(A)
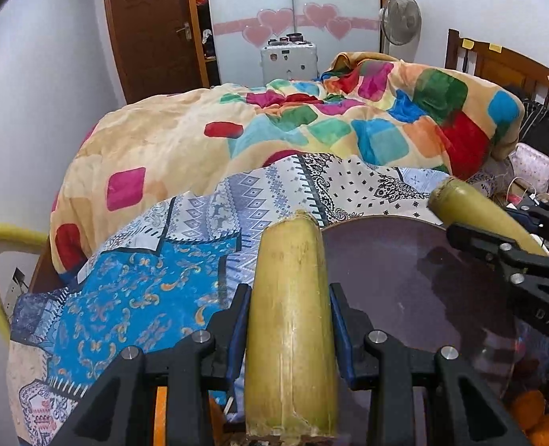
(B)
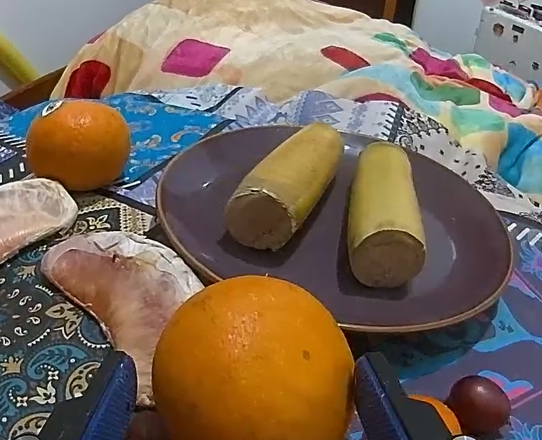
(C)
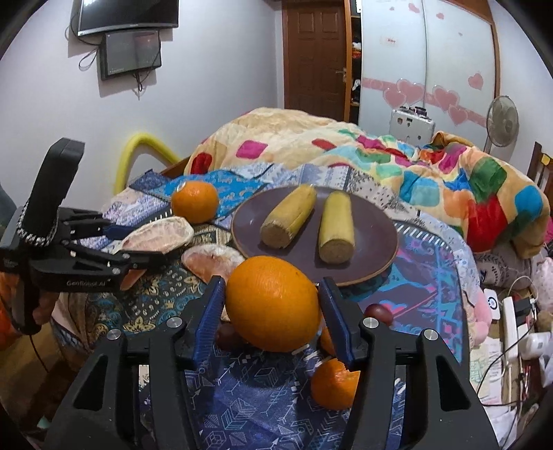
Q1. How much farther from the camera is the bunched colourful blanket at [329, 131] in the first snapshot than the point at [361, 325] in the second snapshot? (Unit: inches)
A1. 11.9 inches.

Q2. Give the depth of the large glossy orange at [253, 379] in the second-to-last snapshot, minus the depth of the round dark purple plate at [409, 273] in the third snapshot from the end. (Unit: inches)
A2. -2.8 inches.

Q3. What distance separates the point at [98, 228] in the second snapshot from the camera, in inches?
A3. 8.8 inches.

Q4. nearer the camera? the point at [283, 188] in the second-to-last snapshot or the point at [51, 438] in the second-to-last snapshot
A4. The point at [51, 438] in the second-to-last snapshot.

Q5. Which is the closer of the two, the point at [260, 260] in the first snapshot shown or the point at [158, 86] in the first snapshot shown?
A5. The point at [260, 260] in the first snapshot shown.

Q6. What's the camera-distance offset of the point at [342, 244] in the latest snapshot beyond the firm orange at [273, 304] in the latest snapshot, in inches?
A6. 3.7 inches.

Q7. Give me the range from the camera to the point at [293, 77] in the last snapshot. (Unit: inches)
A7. 87.4 inches.

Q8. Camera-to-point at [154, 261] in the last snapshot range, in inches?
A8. 7.5 inches.

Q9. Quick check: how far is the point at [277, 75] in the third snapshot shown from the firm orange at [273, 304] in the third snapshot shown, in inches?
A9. 118.1 inches.

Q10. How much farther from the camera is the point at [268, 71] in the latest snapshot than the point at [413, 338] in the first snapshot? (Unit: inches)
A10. 76.9 inches.

